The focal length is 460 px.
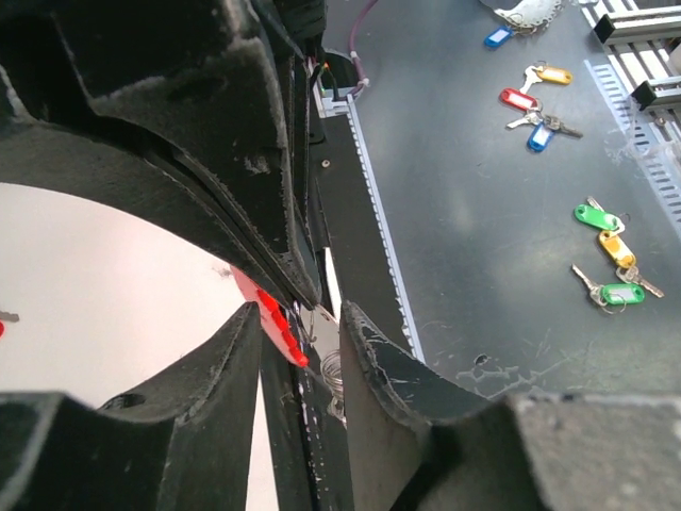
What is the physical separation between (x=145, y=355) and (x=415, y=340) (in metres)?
0.272

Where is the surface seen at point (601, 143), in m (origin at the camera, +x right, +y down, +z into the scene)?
(0.328, -0.142, 0.602)

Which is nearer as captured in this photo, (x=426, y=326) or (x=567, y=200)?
(x=426, y=326)

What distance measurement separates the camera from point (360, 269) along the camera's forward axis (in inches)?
19.53

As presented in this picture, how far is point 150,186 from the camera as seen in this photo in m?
0.085

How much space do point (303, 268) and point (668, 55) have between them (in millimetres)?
779

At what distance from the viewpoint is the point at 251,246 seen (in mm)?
118

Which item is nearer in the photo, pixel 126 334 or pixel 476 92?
pixel 126 334

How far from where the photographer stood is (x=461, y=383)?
461mm

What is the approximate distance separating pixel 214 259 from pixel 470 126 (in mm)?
359

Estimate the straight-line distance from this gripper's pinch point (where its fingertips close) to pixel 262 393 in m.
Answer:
0.322

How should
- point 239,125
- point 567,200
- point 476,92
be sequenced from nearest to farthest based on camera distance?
1. point 239,125
2. point 567,200
3. point 476,92

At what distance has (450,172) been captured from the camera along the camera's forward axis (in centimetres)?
55.9

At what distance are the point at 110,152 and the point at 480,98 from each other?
2.011 feet

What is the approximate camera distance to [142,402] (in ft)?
0.230

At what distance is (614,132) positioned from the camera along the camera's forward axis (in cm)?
61.2

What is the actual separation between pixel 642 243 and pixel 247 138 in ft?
1.947

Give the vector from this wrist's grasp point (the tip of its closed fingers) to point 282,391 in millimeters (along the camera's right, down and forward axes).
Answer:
(-44, 115, 297)

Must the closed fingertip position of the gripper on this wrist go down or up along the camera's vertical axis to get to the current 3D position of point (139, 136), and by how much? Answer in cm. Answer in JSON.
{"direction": "up", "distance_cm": 3.8}

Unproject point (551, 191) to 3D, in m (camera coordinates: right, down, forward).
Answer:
(0.250, -0.077, 0.565)

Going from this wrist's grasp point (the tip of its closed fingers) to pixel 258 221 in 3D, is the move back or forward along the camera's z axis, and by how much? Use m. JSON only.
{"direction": "back", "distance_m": 0.040}

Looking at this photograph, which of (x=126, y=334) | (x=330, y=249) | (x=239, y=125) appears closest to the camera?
(x=239, y=125)

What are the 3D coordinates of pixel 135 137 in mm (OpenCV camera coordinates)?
(-34, -19, 72)

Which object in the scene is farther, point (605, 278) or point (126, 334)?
point (605, 278)

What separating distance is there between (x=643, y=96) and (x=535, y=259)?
292mm

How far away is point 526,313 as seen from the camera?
1.636 feet

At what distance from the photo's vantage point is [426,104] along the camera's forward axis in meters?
0.596
